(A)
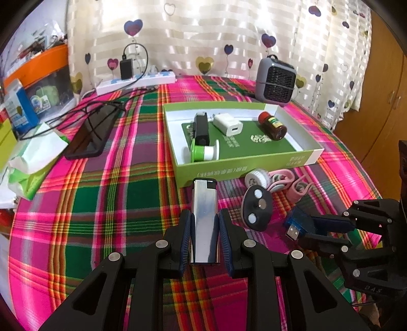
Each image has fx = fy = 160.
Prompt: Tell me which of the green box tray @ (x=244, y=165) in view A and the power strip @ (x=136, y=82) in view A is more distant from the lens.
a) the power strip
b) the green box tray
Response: a) the power strip

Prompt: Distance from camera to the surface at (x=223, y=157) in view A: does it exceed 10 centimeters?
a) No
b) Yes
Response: b) Yes

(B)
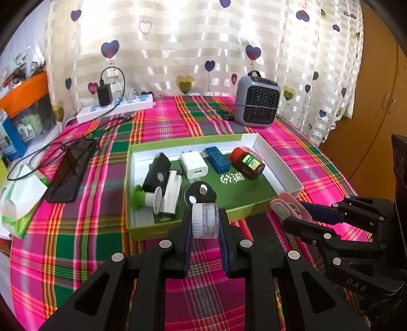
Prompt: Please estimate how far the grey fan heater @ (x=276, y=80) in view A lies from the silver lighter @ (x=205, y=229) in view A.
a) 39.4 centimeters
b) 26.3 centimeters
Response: a) 39.4 centimeters

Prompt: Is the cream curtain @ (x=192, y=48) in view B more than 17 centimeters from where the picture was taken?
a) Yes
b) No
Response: a) Yes

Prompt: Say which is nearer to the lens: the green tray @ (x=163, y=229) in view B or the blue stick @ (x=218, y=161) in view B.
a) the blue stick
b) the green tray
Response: b) the green tray

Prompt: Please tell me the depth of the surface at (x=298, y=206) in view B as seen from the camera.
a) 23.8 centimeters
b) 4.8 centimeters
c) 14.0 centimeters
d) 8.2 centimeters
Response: c) 14.0 centimeters

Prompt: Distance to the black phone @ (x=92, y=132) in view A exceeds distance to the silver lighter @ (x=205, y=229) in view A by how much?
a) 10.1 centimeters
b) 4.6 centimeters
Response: a) 10.1 centimeters

